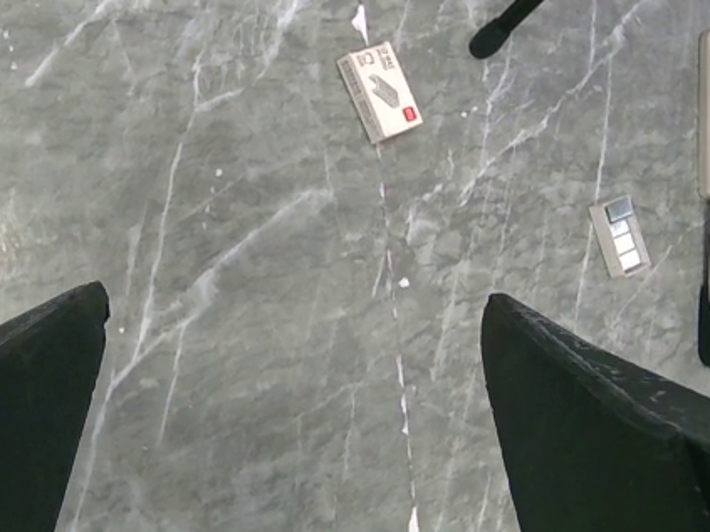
What's the camera's distance to pixel (x=297, y=83) (centimeters)? Digits only.
37.3
what is distance of pixel (x=297, y=331) to the camera
Use centimeters. Digits only.
36.0
Guess how far pixel (x=442, y=505) is from the lens. Use centimeters. Digits only.
39.6
Could you estimate how far pixel (x=15, y=249) is from the camera (centimeters)? Digits only.
29.5
Which sits closer to the camera, pixel (x=450, y=492) or pixel (x=559, y=17), in this frame?
pixel (x=450, y=492)
Looking at this photo, what's the depth of pixel (x=445, y=109) (centimeters)? Digits only.
42.3
what's the real distance pixel (x=297, y=331) to pixel (x=559, y=17)
Use centimeters. Digits only.
31.0
